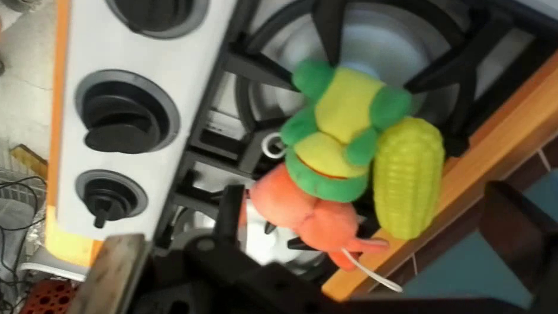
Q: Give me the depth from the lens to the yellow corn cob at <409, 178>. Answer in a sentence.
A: Seen from the camera, the yellow corn cob at <409, 178> lies at a depth of 0.188 m.
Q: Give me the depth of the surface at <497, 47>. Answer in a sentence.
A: Seen from the camera, the surface at <497, 47> lies at a depth of 0.192 m.
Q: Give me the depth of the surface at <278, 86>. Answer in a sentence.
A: Seen from the camera, the surface at <278, 86> lies at a depth of 0.205 m.
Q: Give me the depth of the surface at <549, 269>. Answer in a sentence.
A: Seen from the camera, the surface at <549, 269> lies at a depth of 0.092 m.
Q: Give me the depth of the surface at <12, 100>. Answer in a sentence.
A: Seen from the camera, the surface at <12, 100> lies at a depth of 1.070 m.
